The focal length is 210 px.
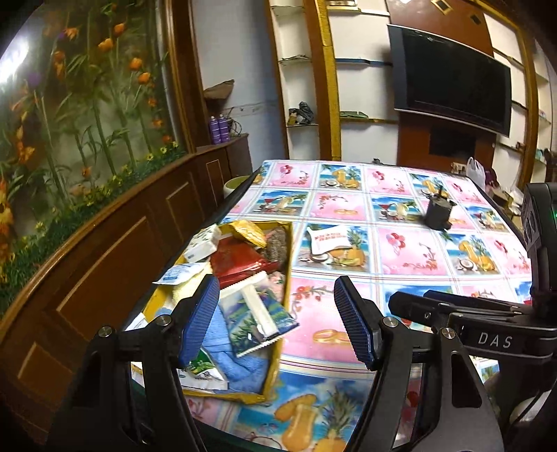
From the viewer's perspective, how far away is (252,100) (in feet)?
5.129

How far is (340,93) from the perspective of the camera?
4.404 feet

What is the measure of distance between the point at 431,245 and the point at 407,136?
4.824 feet

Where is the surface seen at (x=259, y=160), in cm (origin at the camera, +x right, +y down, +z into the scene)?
(-15.2, -60.2, 186.2)

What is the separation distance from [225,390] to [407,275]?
29.8 centimetres

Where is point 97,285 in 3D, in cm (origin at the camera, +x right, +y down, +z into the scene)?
(-78.1, 25.6, 67.1)

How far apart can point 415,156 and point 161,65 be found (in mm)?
1987

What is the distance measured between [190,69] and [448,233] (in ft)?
5.667

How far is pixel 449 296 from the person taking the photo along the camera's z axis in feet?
0.484

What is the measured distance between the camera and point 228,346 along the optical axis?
0.628 feet

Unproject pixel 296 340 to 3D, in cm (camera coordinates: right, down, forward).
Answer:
(2.4, 13.7, 23.3)

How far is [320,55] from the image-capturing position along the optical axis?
1.130 meters

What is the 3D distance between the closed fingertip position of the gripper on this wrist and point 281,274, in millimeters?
161

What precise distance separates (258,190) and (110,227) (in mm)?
713

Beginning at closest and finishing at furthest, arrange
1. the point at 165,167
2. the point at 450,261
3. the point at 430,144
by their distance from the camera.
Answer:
the point at 450,261
the point at 165,167
the point at 430,144

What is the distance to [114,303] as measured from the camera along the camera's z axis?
29.70 inches

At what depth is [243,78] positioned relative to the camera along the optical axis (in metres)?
1.464

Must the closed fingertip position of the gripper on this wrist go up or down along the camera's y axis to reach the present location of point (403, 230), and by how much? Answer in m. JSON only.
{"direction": "up", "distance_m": 0.028}

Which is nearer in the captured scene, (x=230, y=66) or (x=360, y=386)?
(x=360, y=386)

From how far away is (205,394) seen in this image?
0.155 metres

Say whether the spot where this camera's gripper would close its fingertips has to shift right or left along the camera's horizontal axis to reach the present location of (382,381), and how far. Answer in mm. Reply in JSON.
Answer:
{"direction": "right", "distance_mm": 31}

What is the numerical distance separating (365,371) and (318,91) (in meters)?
1.605

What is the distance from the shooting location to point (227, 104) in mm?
1622

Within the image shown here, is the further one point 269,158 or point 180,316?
point 269,158

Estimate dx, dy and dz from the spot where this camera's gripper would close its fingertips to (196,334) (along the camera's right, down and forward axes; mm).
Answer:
(-32, 8, -56)

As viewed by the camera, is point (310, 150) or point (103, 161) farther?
point (310, 150)

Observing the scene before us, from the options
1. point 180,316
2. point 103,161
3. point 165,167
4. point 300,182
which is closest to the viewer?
point 180,316
